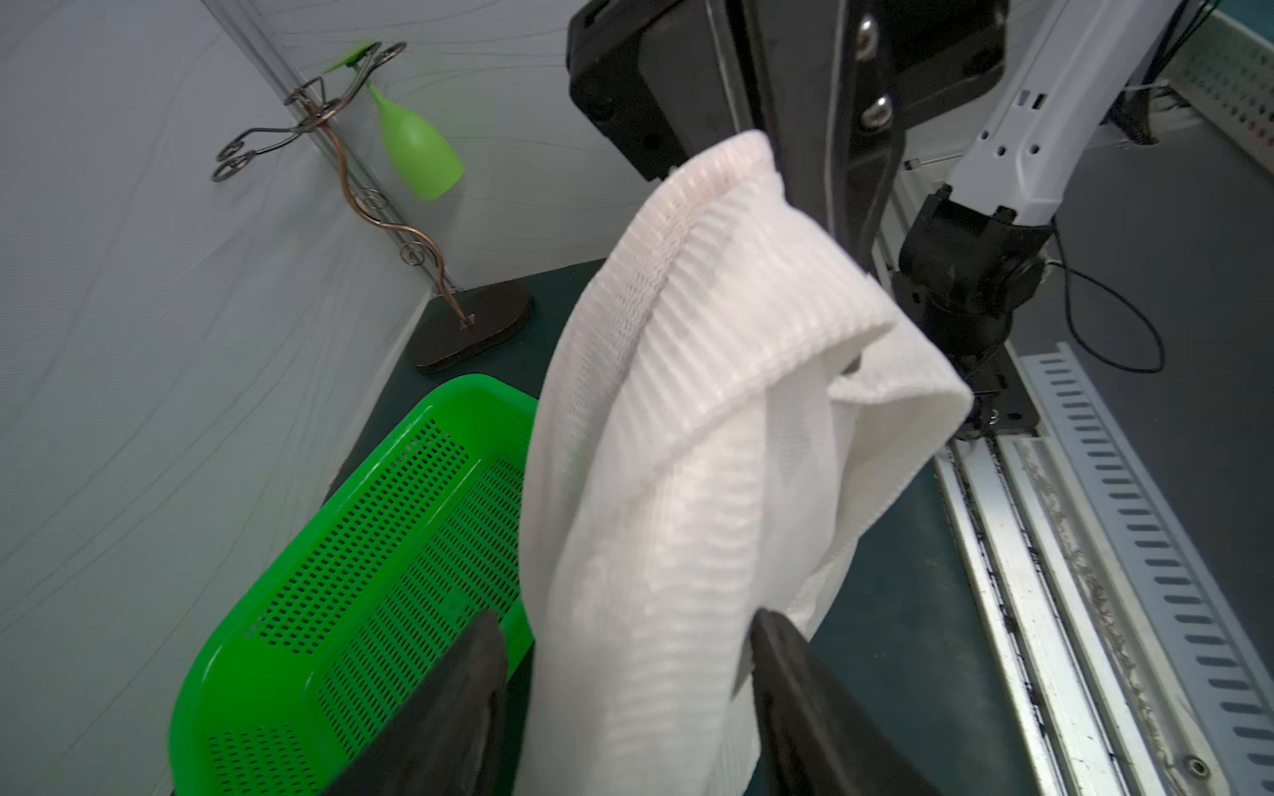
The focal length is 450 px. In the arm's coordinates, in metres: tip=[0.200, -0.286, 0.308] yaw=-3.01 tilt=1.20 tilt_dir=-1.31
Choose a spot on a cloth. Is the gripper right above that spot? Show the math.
Cloth: at (718, 460)
Where the gripper would land: (766, 745)
Gap right in the image ≈ 0.028 m, after correcting for the viewing angle (in raw pixels, the point is left of the landing spot)
Gap up in the image ≈ 0.010 m
Image right, in the arm's axes = (cos(yaw), sin(yaw)) = (cos(-3.01), sin(-3.01)) = (-0.991, -0.131)
Image up, in the arm's axes = (-sin(yaw), cos(yaw)) = (0.131, -0.991)
Move = gap right · image right + gap up · image up = 0.028 · (-0.991, -0.131) + 0.010 · (0.131, -0.991) = (-0.026, -0.014) m
New position = tip + move = (0.200, -0.286) + (-0.026, -0.014) = (0.174, -0.300) m
Length of the move = √((-0.026)² + (-0.014)²) = 0.030 m
Lined up (within 0.02 m)? 0.030 ≥ 0.02, so no
